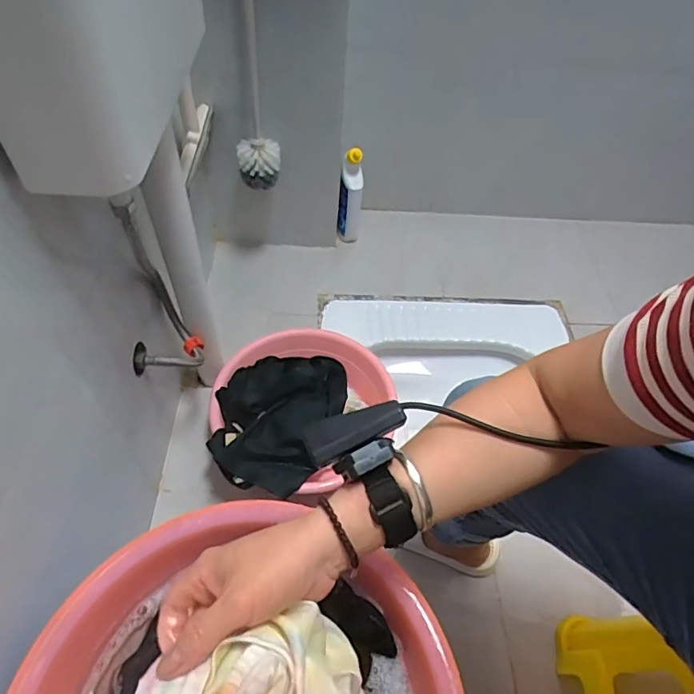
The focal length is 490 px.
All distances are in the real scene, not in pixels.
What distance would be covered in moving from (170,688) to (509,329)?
0.91 meters

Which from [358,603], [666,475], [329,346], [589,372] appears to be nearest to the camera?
[589,372]

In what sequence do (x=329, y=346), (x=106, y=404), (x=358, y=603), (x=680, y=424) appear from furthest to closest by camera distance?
(x=329, y=346) > (x=106, y=404) > (x=358, y=603) > (x=680, y=424)

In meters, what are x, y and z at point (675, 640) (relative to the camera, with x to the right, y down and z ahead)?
(0.270, 0.241, 0.405)

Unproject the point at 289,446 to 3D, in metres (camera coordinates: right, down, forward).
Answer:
(-0.084, 0.146, 0.722)

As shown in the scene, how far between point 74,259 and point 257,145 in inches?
18.28

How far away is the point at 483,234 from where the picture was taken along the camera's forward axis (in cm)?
128.2

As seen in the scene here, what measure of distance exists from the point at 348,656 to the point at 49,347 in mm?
417

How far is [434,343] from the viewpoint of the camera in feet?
3.40

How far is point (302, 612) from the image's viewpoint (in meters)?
0.31

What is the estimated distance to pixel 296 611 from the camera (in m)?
0.31

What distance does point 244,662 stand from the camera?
0.28 metres

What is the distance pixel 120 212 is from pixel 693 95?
1113mm

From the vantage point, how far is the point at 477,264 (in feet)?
4.38

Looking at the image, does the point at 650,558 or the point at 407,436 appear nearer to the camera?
the point at 650,558

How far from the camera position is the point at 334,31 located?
2.754 ft

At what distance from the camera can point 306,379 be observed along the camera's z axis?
2.537ft

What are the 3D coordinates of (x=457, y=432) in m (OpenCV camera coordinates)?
(0.078, 0.060, 0.345)

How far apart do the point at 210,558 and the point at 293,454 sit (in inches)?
16.09

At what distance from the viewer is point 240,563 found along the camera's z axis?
0.30m

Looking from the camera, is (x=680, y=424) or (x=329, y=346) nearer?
(x=680, y=424)

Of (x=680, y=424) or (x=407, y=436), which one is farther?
(x=407, y=436)

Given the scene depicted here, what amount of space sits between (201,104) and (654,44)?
2.499 ft
